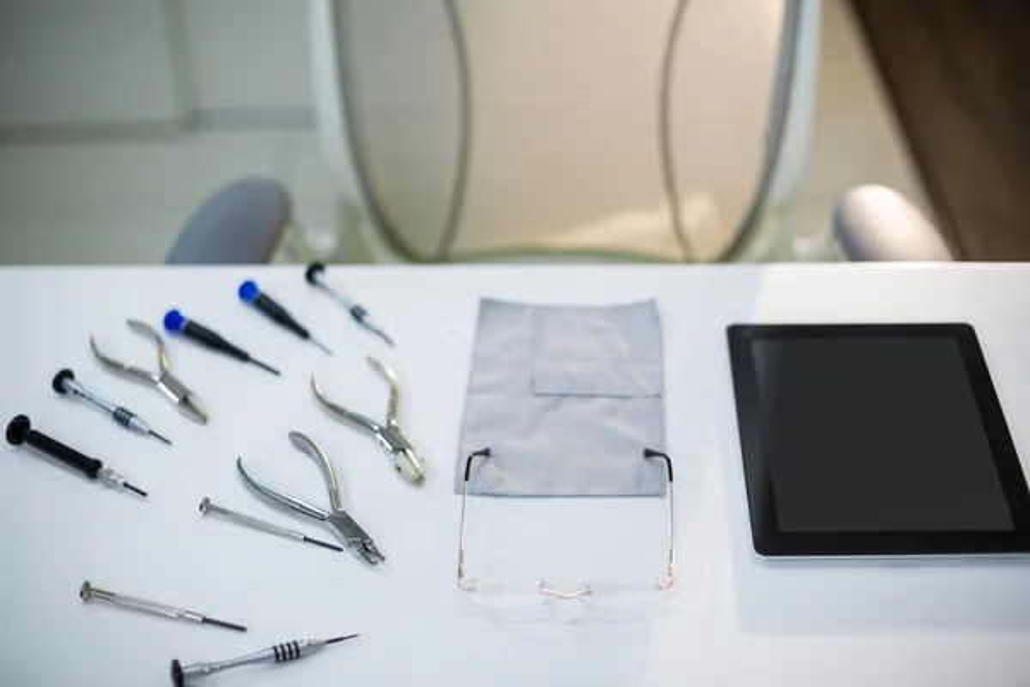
How far does the metal pliers @ column 328, row 517 lie from the point of view of this shot? The distance from the camera to the metal pliers @ column 328, row 517 is 99 cm.
How far does the screwdriver-like tool @ column 151, row 607 lie from the point of view of this shot? The distance from the camera to the screwdriver-like tool @ column 151, row 607 is 96 cm.
How far does the gray cloth pouch lie from the point of view of this shot? The distance from the camera to the gray cloth pouch is 107 cm.
How far does the blue handled tool @ column 208, row 339 lie from the point of view of this shot? The distance from the camera to the blue handled tool @ column 208, row 339 is 110 cm.
How far does the eyeglasses lie from the point of view of this shot? The distance from the camera to the eyeglasses is 96 cm.
How far does the black handled tool @ column 103, row 404 lie from the point of view of this shot? The distance from the camera to the black handled tool @ column 103, row 404 is 107 cm.
